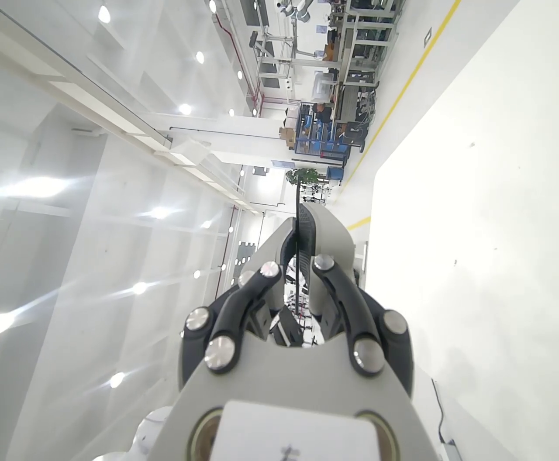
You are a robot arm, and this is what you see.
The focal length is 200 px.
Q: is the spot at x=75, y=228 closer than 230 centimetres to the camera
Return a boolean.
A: false
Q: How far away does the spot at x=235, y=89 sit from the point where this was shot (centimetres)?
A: 783.9 centimetres
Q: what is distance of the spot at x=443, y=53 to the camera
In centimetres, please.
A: 163.6 centimetres
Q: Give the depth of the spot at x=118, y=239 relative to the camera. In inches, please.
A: 216.1 inches
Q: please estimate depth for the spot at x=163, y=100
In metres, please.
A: 6.241 metres
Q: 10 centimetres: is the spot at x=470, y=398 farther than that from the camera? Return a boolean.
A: true
